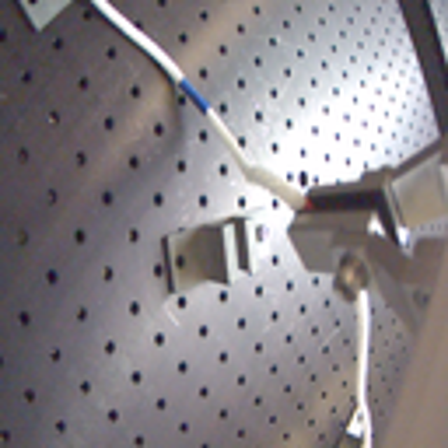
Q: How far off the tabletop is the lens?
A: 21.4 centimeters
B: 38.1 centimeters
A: A
